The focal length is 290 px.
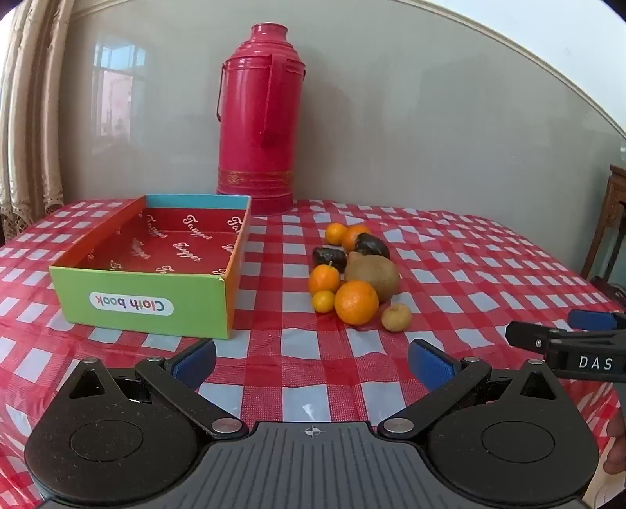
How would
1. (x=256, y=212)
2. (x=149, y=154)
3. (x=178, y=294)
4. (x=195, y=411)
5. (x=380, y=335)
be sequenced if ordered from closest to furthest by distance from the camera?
1. (x=195, y=411)
2. (x=178, y=294)
3. (x=380, y=335)
4. (x=256, y=212)
5. (x=149, y=154)

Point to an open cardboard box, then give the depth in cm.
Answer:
(144, 301), 19.3 cm

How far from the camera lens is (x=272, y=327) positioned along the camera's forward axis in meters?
0.24

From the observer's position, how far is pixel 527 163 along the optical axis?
646 millimetres

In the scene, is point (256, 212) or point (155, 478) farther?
point (256, 212)

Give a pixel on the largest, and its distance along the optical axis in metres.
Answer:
(356,302), 0.242 metres

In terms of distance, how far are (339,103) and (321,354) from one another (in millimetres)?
551

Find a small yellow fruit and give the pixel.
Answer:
(396,317)

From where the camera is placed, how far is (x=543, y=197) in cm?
69.8

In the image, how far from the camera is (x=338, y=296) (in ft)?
0.82

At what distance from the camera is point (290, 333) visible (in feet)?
0.79

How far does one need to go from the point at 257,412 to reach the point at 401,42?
737mm

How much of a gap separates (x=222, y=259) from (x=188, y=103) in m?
0.43

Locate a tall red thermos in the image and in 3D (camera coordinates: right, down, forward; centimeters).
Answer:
(259, 121), at (-8.5, -24.1, 42.6)

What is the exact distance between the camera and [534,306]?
307mm

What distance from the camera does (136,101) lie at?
497mm

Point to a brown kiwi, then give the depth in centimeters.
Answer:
[373, 275], 27.3 centimeters

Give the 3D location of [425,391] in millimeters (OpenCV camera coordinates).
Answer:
(82, 88, 188)

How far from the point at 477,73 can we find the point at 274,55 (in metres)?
0.54

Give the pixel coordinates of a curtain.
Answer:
(27, 117)

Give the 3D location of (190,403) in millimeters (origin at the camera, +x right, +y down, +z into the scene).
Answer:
(-32, 35, 67)

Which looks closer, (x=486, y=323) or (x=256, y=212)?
(x=486, y=323)

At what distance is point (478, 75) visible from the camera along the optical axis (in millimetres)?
533
